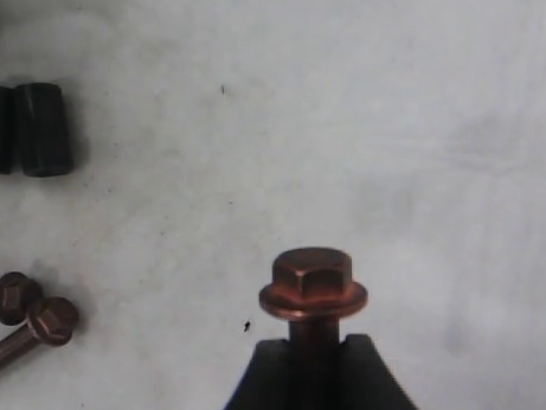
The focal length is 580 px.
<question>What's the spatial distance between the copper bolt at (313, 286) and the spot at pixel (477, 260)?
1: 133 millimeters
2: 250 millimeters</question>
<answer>1</answer>
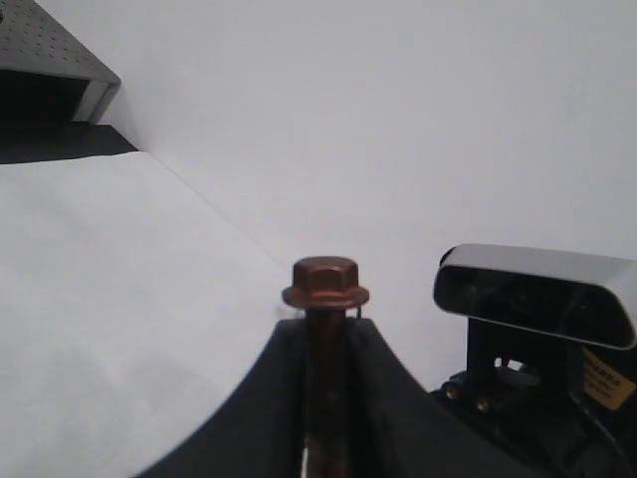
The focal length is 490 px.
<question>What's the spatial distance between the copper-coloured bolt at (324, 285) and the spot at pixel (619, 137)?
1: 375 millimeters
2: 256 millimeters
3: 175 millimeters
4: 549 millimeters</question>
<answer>4</answer>
